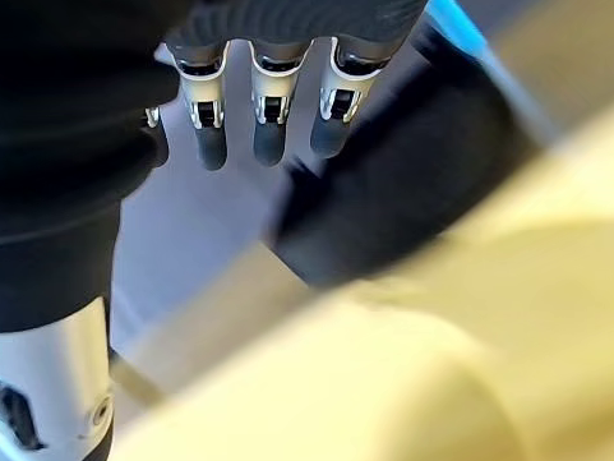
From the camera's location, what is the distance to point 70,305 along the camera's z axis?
6.2 centimetres

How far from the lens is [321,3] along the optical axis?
0.08m

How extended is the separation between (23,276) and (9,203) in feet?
0.04

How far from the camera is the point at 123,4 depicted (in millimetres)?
47

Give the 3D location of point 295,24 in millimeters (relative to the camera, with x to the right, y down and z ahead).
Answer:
(-3, -43, 85)

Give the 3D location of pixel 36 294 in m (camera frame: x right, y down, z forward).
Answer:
(-0.041, 0.010, 0.057)

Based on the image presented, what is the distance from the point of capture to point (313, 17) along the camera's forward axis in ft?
0.28

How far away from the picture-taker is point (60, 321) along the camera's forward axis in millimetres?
62

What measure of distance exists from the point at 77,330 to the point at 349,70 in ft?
0.39

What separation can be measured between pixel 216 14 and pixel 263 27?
1.1 centimetres

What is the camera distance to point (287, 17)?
0.267 feet

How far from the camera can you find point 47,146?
4.8 cm

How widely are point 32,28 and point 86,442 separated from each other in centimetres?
7.9

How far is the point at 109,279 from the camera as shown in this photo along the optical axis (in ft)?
0.22

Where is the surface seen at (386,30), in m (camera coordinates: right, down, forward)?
(0.018, -0.046, 0.095)

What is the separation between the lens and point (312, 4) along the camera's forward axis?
7.9cm
